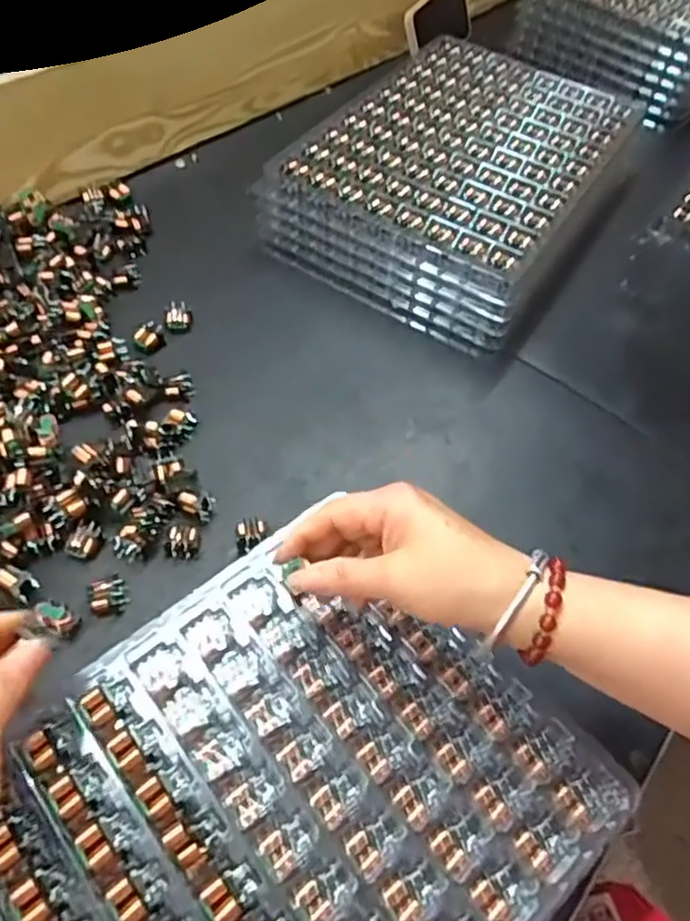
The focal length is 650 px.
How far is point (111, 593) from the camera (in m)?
0.39
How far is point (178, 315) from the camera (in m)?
0.53
